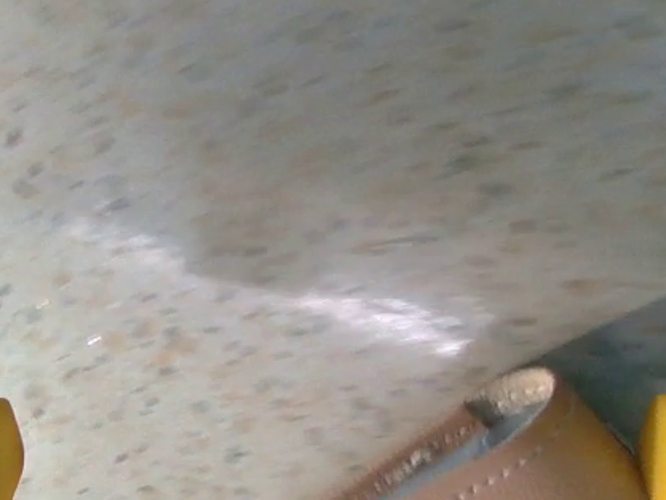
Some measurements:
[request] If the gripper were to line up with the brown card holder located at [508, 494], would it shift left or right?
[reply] Right.
